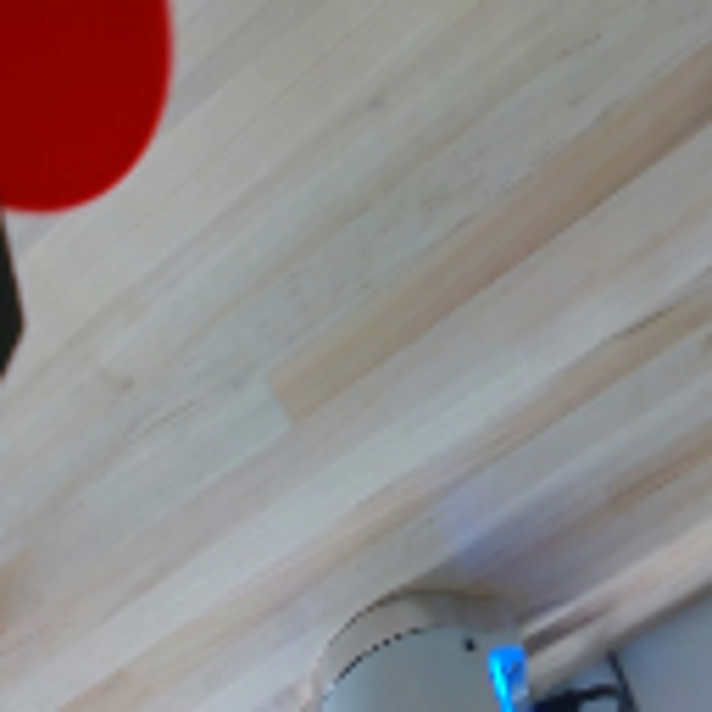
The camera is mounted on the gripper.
Question: I'd like the distance from the camera to the point at x=275, y=230. No need to be exact. Write numbers in words.
Answer: Thirty centimetres.

Question: What's the distance to the point at x=2, y=442 from the camera position? No need to be exact. Write numbers in words.
Answer: Thirty-three centimetres.

Question: Need depth of the point at x=520, y=280 from the camera. No need to be exact. Write numbers in words.
Answer: Thirty-five centimetres.

Question: The point at x=136, y=592 is how far from the camera? No need to be exact. Write numbers in words.
Answer: Forty-one centimetres.

Question: Where along the depth axis is the point at x=458, y=686, counting from the camera? No need to be exact. Write numbers in words.
Answer: Forty-six centimetres.

Question: Can you tell if the point at x=58, y=653 is more than 80 centimetres away from the camera? Reply YES or NO.
Answer: NO.

